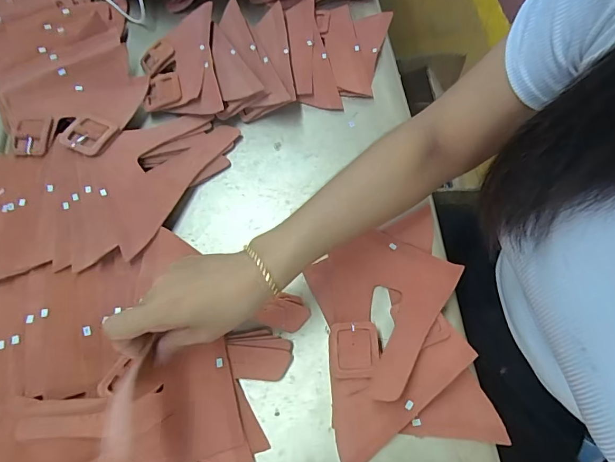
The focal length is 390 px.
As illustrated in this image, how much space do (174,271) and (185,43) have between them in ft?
1.16

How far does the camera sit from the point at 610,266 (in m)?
0.20

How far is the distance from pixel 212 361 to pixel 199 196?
0.19 m

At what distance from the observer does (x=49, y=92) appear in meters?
0.49

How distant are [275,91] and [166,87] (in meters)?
0.14

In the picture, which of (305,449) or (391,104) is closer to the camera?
(305,449)

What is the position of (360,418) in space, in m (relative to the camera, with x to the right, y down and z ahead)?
(0.050, 0.173, 0.370)

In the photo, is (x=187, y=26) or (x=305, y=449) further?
(x=187, y=26)

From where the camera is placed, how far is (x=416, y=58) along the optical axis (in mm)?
803

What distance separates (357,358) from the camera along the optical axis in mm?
372

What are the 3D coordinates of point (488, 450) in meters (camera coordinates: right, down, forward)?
(0.171, 0.205, 0.367)

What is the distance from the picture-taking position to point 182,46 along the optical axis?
52.5cm

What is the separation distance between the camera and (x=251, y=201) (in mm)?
473

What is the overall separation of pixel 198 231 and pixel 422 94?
0.72 meters

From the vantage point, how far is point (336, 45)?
52.6cm

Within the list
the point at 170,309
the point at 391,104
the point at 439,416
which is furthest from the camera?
the point at 391,104

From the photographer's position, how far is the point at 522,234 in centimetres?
24.2

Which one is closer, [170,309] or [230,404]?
[170,309]

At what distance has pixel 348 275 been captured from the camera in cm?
42.6

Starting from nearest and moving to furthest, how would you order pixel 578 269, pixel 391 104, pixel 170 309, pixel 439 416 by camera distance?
pixel 578 269 → pixel 170 309 → pixel 439 416 → pixel 391 104

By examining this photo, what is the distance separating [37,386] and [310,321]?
256mm

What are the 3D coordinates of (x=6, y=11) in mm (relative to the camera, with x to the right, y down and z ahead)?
(-421, -309, 564)

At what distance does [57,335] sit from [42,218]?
0.13 metres
